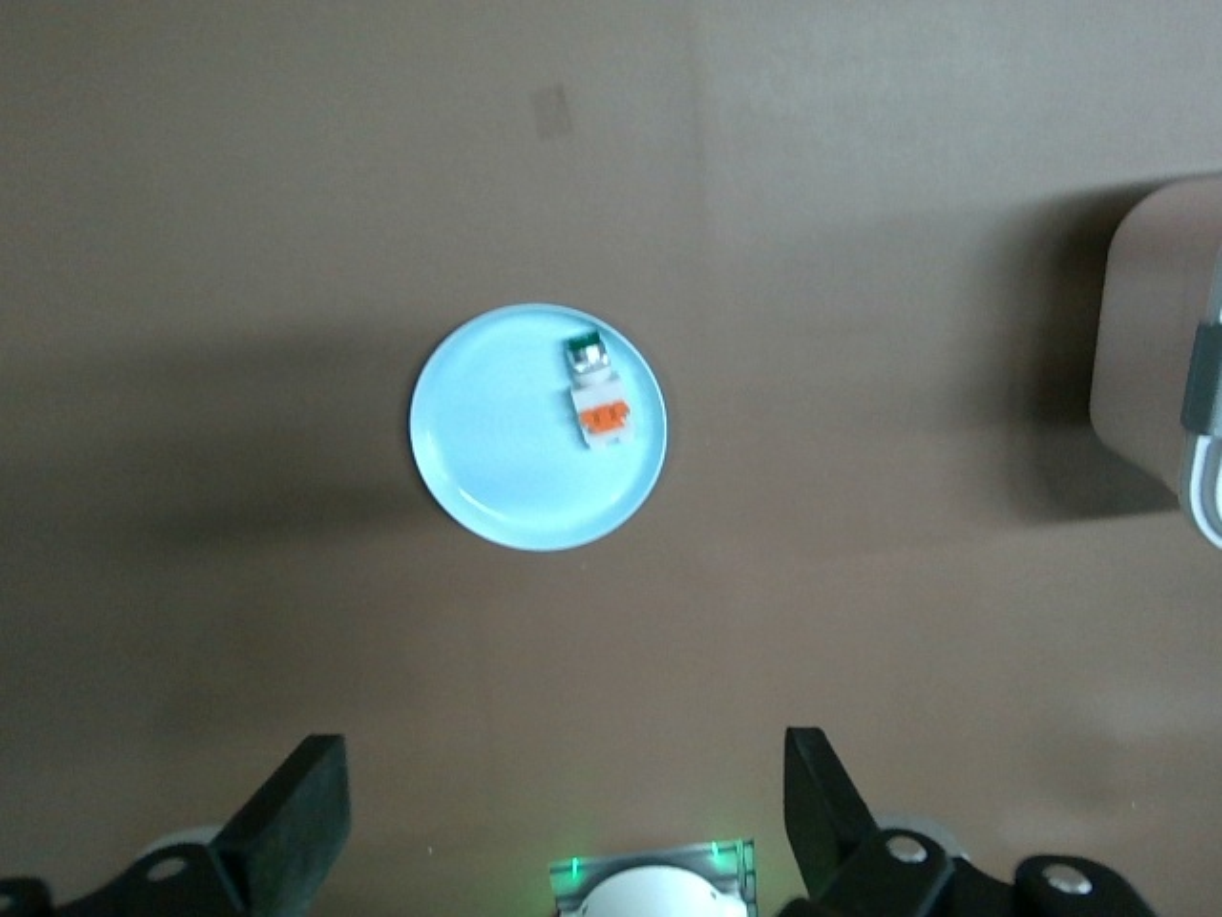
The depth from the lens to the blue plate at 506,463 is 55 cm.
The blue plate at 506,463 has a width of 18 cm.
